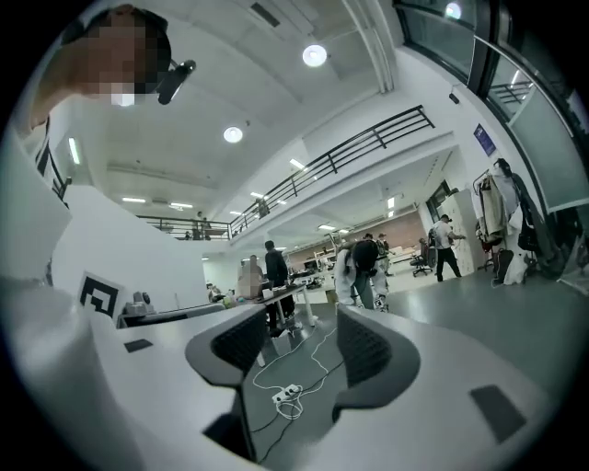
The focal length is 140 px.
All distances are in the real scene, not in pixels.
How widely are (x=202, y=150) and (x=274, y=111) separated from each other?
2.79 metres

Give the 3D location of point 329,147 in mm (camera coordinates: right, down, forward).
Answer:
(811, -2454, 3320)

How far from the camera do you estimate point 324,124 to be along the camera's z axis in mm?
3410

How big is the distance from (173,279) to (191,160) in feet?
13.69

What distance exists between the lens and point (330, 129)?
10.770ft

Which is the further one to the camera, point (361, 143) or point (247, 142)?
point (247, 142)

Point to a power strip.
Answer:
[286,394]

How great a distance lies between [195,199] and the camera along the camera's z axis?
5.86 metres

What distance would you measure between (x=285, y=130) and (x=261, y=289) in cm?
467.4

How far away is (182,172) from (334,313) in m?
6.88

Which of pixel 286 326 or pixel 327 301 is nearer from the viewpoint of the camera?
pixel 286 326

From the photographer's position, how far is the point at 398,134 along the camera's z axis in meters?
2.26

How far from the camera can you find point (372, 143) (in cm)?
259.4

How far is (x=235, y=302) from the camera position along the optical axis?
1.80 m

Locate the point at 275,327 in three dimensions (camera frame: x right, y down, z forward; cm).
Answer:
(-41.8, 159.3, 224.6)

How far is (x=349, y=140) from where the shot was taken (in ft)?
9.51

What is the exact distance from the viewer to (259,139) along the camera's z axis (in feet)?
13.60

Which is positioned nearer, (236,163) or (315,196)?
(315,196)
